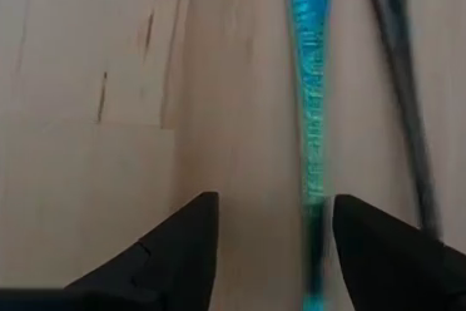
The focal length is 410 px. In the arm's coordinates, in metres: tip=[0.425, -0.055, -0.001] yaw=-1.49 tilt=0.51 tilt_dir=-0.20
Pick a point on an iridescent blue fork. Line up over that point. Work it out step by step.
Iridescent blue fork: at (310, 142)
Where the gripper would land: (281, 216)
Error right in the image ~ 0.008 m
Error up in the image ~ 0.020 m
Image right, in the arm's axes = (cos(yaw), sin(yaw)) = (cos(-1.49), sin(-1.49)) = (0.081, -0.997)
Image up, in the arm's axes = (-sin(yaw), cos(yaw)) = (0.997, 0.081)
Move = error right * image right + error up * image up = 0.008 * (0.081, -0.997) + 0.020 * (0.997, 0.081) = (0.021, -0.006) m
Target = tip + move = (0.425, -0.055) + (0.021, -0.006) = (0.446, -0.061) m
Length of the move = sqrt(0.021**2 + (-0.006)**2) = 0.022 m
Lined up already (within 0.02 m)? 0.022 >= 0.02, so no
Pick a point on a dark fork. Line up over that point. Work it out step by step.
Dark fork: at (392, 54)
Where the gripper would land: (281, 216)
Error right in the image ~ 0.033 m
Error up in the image ~ 0.046 m
Image right, in the arm's axes = (cos(yaw), sin(yaw)) = (cos(-1.49), sin(-1.49)) = (0.081, -0.997)
Image up, in the arm's axes = (-sin(yaw), cos(yaw)) = (0.997, 0.081)
Move = error right * image right + error up * image up = 0.033 * (0.081, -0.997) + 0.046 * (0.997, 0.081) = (0.049, -0.029) m
Target = tip + move = (0.425, -0.055) + (0.049, -0.029) = (0.474, -0.084) m
Length of the move = sqrt(0.049**2 + (-0.029)**2) = 0.057 m
Lined up already (within 0.02 m)? 0.057 >= 0.02, so no
